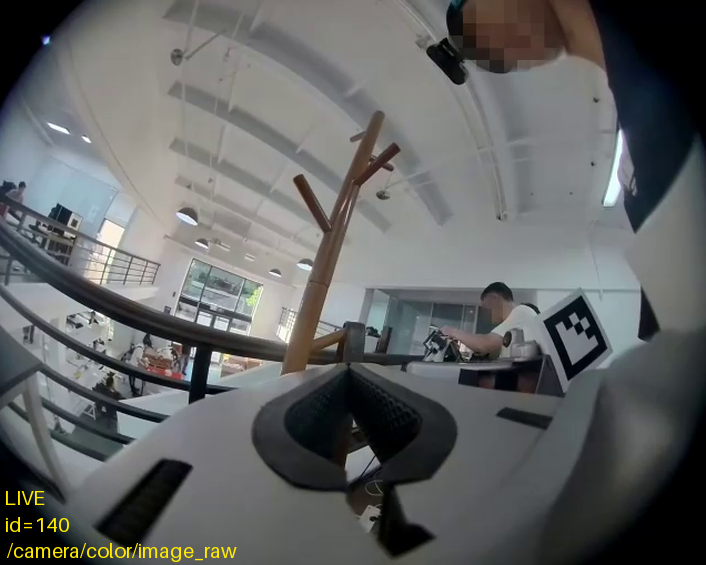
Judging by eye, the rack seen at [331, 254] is 23 cm from the camera.
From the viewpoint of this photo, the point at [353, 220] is 399 cm away.
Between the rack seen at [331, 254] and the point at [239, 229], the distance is 611 cm.
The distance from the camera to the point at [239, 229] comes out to 476 cm.
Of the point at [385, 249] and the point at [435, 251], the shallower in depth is the point at [435, 251].
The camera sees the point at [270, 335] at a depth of 587 cm.
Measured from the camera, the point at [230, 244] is 520 cm away.
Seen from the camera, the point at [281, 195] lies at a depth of 368 cm.
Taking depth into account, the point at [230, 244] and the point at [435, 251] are 652 cm apart.
